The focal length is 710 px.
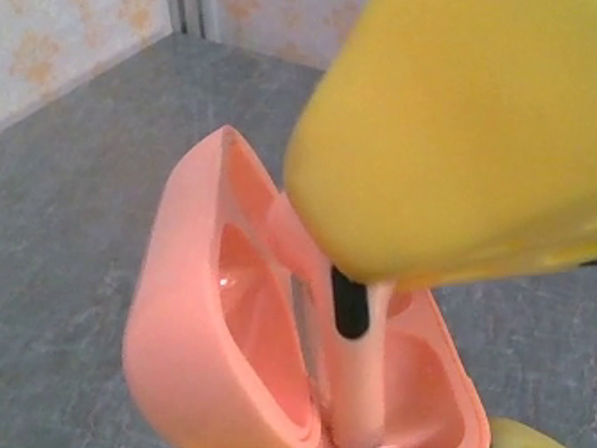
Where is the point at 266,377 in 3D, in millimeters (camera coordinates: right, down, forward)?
(-3, 16, 73)

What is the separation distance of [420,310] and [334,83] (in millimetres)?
40

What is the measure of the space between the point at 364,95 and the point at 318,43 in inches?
29.05

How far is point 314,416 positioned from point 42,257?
480 millimetres

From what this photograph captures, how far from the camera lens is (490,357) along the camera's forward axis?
0.432 metres

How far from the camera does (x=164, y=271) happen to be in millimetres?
72

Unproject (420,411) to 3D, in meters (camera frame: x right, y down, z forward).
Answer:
(0.014, 0.022, 0.081)

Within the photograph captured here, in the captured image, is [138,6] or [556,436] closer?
[556,436]

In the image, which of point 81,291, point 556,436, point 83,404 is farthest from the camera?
point 81,291

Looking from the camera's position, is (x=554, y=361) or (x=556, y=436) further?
(x=554, y=361)

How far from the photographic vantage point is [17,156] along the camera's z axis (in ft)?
2.025

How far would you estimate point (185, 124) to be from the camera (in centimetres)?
65.5

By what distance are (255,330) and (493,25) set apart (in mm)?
41

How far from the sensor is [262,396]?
63 mm

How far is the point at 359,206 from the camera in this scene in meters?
0.063

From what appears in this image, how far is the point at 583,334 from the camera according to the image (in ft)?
1.455

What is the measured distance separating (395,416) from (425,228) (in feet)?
0.099

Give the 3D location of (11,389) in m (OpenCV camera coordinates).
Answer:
(-0.165, 0.096, 0.428)

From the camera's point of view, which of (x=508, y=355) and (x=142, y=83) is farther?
(x=142, y=83)

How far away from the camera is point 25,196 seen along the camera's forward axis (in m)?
0.574

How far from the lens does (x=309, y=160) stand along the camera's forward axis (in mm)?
66

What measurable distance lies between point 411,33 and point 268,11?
0.762 m

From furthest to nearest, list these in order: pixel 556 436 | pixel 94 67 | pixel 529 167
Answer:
pixel 94 67 > pixel 556 436 > pixel 529 167
